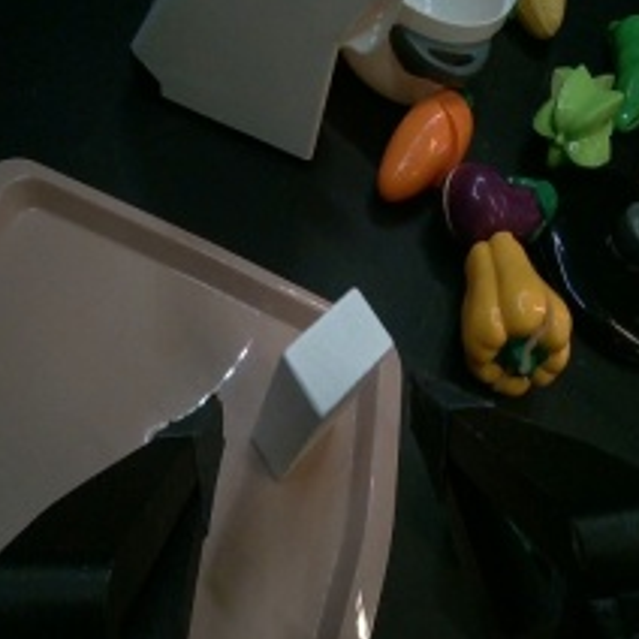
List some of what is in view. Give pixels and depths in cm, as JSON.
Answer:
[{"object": "pink plate", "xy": [73, 336], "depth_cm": 22.1}]

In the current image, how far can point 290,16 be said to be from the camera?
0.235 m

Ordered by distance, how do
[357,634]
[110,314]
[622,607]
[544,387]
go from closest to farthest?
[622,607]
[357,634]
[110,314]
[544,387]

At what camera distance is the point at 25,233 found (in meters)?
0.234

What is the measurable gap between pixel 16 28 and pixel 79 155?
84 mm

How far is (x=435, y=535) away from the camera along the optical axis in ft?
0.743

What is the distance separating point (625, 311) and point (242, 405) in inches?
9.05

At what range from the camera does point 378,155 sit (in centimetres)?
30.9

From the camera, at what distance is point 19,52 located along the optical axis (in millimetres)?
277

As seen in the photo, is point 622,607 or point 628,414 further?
point 628,414

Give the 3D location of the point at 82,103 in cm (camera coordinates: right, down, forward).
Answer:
(-13.9, -9.5, 27.4)

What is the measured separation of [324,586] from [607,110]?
0.286m

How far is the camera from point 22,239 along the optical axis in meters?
0.233

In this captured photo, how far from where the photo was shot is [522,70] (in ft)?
1.247

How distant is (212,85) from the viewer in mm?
273

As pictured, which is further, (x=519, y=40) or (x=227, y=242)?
(x=519, y=40)

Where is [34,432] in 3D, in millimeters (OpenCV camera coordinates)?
(-125, 37, 202)

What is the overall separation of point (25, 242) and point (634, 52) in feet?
1.484
